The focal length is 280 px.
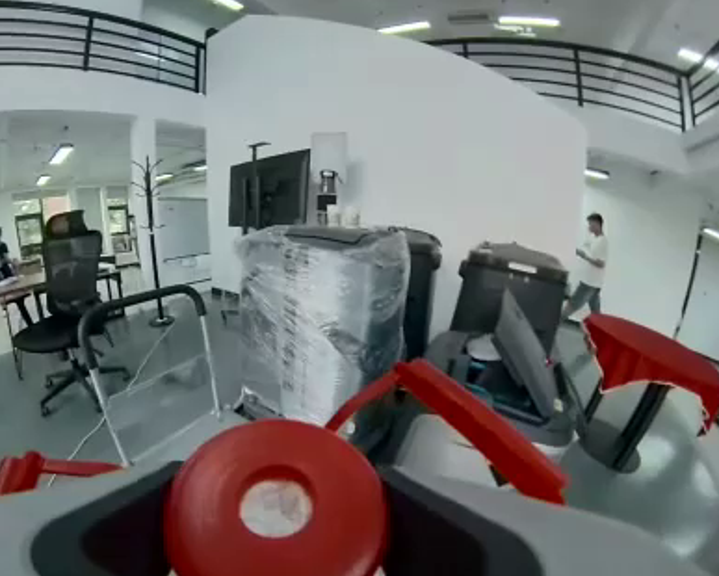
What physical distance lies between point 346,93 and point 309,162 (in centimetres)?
77.8

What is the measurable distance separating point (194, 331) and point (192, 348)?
1.231 ft

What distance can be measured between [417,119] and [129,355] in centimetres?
303.7

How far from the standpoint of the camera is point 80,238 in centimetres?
123.0

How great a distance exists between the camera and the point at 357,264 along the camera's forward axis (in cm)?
95.2

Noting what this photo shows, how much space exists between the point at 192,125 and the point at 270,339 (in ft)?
11.359

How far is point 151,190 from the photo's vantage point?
219.7 cm

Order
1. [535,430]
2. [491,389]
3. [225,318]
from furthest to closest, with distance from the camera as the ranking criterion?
[225,318] → [491,389] → [535,430]

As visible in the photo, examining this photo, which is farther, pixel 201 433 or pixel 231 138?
pixel 231 138

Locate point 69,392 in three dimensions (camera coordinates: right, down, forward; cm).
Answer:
(-189.5, 65.4, 114.2)

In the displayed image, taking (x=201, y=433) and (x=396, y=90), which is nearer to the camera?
(x=201, y=433)

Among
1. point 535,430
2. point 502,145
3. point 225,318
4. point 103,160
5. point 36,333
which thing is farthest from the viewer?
point 103,160

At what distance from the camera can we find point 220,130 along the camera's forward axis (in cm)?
304.9

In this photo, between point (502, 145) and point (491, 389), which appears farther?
point (502, 145)

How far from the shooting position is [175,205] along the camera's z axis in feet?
10.703

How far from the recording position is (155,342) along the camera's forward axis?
6.673 feet

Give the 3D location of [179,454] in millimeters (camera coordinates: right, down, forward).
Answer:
(-692, 662, 838)

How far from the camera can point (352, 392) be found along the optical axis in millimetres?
1013

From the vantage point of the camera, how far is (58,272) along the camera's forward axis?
117.3 cm

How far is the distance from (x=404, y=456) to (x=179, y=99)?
4146 mm

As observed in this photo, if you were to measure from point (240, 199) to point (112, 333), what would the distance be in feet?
6.287

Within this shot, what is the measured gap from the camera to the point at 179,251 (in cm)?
339.4

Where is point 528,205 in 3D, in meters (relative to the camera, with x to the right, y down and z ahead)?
(1.234, -0.609, 2.016)
